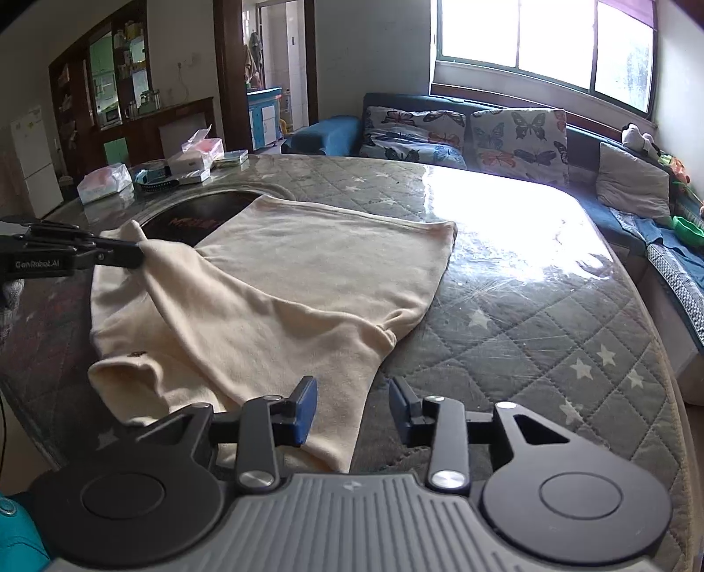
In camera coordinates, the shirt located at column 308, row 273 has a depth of 1.0 ft.
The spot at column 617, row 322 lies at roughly 0.8 ft from the camera.
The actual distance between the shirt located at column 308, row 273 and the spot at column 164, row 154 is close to 9.0 ft.
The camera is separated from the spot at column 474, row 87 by 6.7 ft.
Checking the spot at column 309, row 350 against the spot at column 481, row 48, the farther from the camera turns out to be the spot at column 481, row 48.
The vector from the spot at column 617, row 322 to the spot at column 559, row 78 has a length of 9.3 ft.
